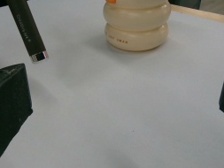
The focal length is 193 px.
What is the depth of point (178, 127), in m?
0.180
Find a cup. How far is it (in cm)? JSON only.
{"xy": [137, 9], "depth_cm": 25.6}
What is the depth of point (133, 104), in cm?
20.7
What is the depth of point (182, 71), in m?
0.251
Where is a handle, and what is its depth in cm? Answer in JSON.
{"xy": [19, 14], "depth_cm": 19.1}
